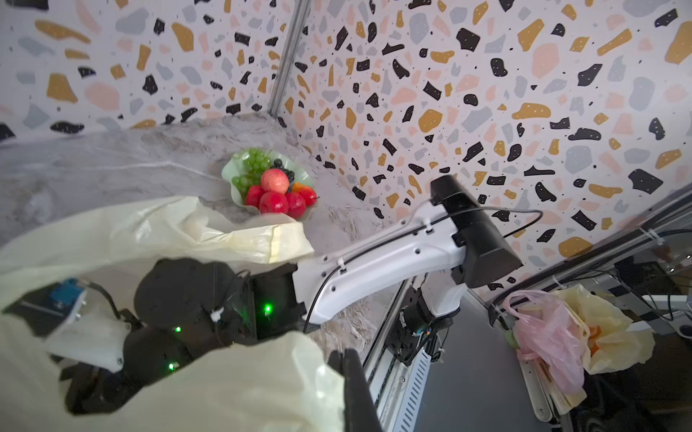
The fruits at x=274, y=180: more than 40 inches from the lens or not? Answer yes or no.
no

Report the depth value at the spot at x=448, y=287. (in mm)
393 millimetres

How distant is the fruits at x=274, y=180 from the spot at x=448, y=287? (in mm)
386 millimetres

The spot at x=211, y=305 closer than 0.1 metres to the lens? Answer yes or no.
no

